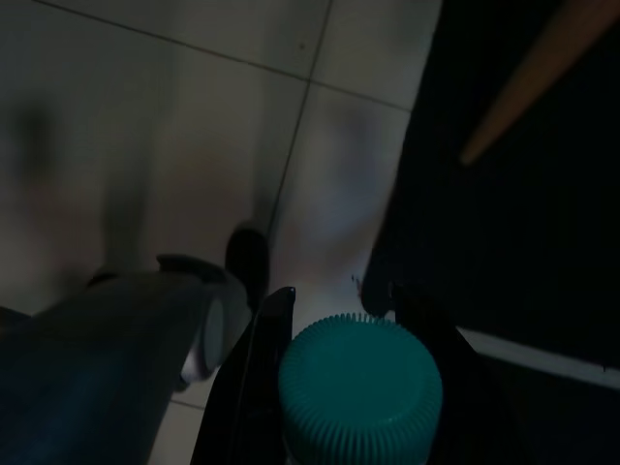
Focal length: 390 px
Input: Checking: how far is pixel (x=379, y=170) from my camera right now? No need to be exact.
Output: 615 millimeters
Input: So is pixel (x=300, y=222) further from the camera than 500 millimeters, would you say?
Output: Yep
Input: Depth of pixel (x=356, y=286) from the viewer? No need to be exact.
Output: 614 millimeters
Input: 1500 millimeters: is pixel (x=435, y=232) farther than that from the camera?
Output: Nope
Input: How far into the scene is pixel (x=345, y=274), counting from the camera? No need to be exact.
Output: 614 millimeters
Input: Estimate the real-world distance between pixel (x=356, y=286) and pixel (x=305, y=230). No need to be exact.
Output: 118 millimeters
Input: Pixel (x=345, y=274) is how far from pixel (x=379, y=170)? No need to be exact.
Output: 172 millimeters
